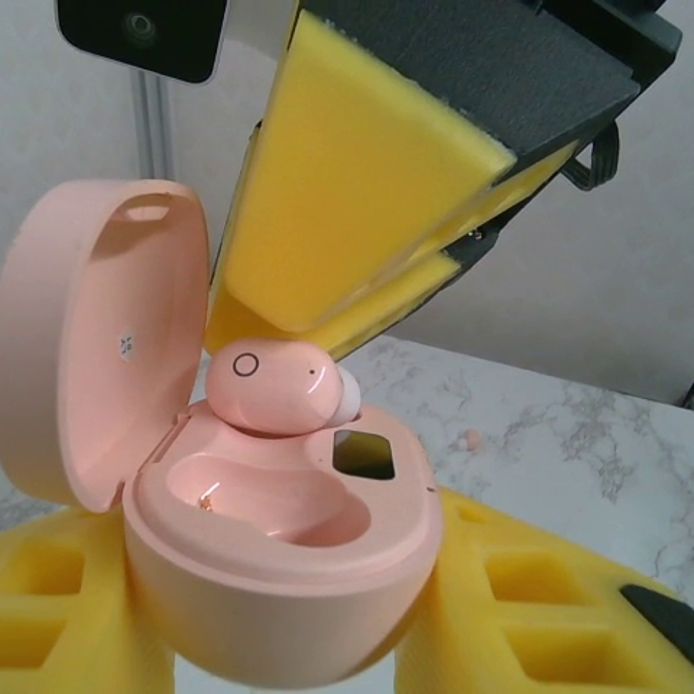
Compared with the pink charging case at (x=282, y=571), the small white sticker sits to the left in the photo.
Carrying the pink earbud to the small white sticker means a horizontal move to the left in the frame.
toward the small white sticker, the camera-relative depth direction for the pink charging case at (x=282, y=571): farther
the pink earbud is the destination; in depth from the camera, the pink charging case at (x=282, y=571) goes farther
